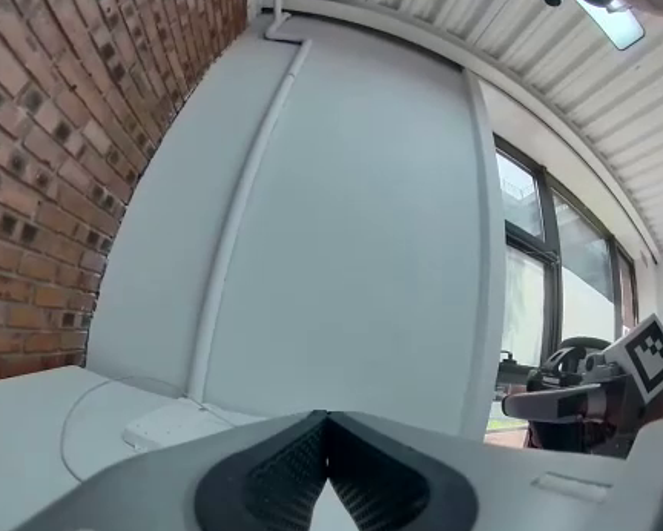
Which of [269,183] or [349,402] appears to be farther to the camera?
[269,183]

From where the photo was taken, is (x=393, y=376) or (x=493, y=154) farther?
(x=493, y=154)

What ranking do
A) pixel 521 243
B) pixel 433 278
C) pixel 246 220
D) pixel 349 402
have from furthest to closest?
pixel 521 243 > pixel 433 278 > pixel 246 220 > pixel 349 402

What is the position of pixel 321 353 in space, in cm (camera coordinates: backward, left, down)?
(-62.7, 2.7, 25.0)

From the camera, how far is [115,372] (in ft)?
1.598

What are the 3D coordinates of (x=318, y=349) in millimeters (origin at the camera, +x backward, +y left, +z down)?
(-629, 36, 237)

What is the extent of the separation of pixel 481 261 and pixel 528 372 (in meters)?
0.802

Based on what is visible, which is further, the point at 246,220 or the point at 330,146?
the point at 330,146

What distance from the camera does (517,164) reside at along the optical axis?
1.571 metres

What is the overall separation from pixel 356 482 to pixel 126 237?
0.867m

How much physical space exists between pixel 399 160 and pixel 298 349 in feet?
2.532

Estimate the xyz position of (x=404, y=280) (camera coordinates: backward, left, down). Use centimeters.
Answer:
(-73.5, -23.6, 4.4)

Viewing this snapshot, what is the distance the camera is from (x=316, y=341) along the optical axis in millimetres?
633

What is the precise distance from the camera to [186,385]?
1.717ft

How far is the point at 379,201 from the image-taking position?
0.790 meters

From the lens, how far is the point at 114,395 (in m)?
0.377

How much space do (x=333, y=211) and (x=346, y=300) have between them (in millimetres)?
287

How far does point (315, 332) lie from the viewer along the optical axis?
2.099 feet

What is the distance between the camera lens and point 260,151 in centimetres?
73.3

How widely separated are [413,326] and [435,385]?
21.8 cm

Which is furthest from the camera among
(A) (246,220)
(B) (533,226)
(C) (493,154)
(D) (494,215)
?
(B) (533,226)

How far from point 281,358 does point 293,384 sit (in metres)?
0.083

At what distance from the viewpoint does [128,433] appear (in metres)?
0.265
